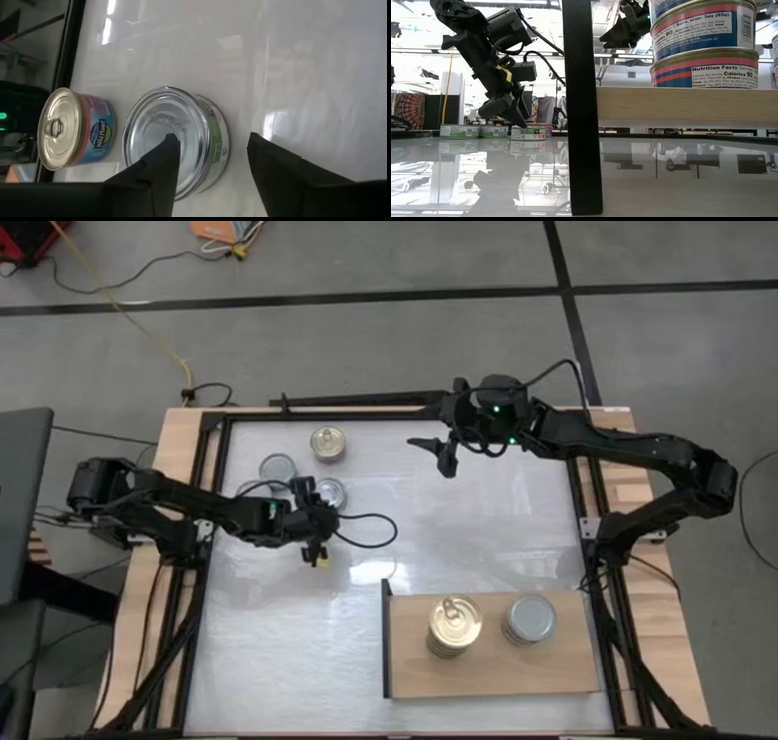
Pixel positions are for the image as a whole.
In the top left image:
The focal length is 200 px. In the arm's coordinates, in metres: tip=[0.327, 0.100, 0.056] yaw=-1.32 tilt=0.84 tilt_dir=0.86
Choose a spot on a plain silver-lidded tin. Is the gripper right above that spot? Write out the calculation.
Plain silver-lidded tin: at (158, 122)
Spot straight below the gripper: (240, 150)
Offset right in the image ≈ -0.041 m
Offset up in the image ≈ 0.018 m
Image right, in the arm's axes = (cos(yaw), sin(yaw)) = (cos(-1.32), sin(-1.32)) = (0.248, -0.969)
Image up, in the arm's axes = (-sin(yaw), cos(yaw)) = (0.969, 0.248)
Move = offset right × image right + offset up × image up = -0.041 × (0.248, -0.969) + 0.018 × (0.969, 0.248) = (0.007, 0.044) m
New position = tip + move = (0.327, 0.100) + (0.007, 0.044) = (0.334, 0.144) m
Distance to move = √(0.007² + 0.044²) = 0.045 m
Lined up (within 0.02 m)? 0.045 ≥ 0.02, so no
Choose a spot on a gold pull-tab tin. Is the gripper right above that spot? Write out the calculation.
Gold pull-tab tin: at (72, 130)
Spot straight below the gripper: (240, 150)
Offset right in the image ≈ -0.150 m
Offset up in the image ≈ 0.024 m
Image right, in the arm's axes = (cos(yaw), sin(yaw)) = (cos(-1.32), sin(-1.32)) = (0.248, -0.969)
Image up, in the arm's axes = (-sin(yaw), cos(yaw)) = (0.969, 0.248)
Move = offset right × image right + offset up × image up = -0.150 × (0.248, -0.969) + 0.024 × (0.969, 0.248) = (-0.014, 0.151) m
New position = tip + move = (0.327, 0.100) + (-0.014, 0.151) = (0.313, 0.251) m
Distance to move = √((-0.014)² + 0.151²) = 0.152 m
Lined up (within 0.02 m)? 0.152 ≥ 0.02, so no
